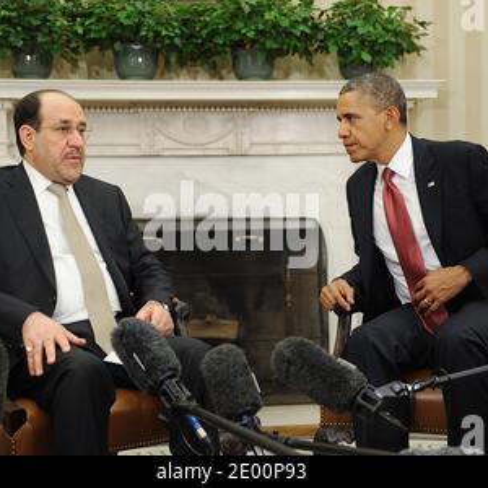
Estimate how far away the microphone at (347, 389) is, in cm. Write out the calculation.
Edges: (272, 351), (406, 427)
Physical size across the line of sight ≈ 23.0 cm
Size in pixels = √((406 − 272)² + (427 − 351)²) = 154 px
Focal length ≈ 950 px
Distance from the camera = focal length × physical size ÷ size in pixels = 950 × 23.0 ÷ 154 = 141.9 cm
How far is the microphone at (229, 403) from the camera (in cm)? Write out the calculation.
Edges: (219, 344), (248, 453)
Physical size across the line of sight ≈ 16.4 cm
Size in pixels = √((248 − 219)² + (453 − 344)²) = 113 px
Distance from the camera = focal length × physical size ÷ size in pixels = 950 × 16.4 ÷ 113 = 137.9 cm
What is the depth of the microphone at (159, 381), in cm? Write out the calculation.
Edges: (124, 318), (205, 455)
Physical size across the line of sight ≈ 23.1 cm
Size in pixels = √((205 − 124)² + (455 − 318)²) = 159 px
Distance from the camera = focal length × physical size ÷ size in pixels = 950 × 23.1 ÷ 159 = 138.0 cm
